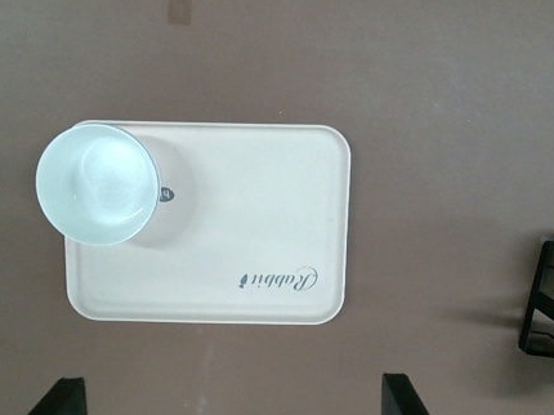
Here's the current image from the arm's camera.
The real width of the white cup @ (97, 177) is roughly 118 mm.
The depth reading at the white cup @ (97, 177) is 524 mm.
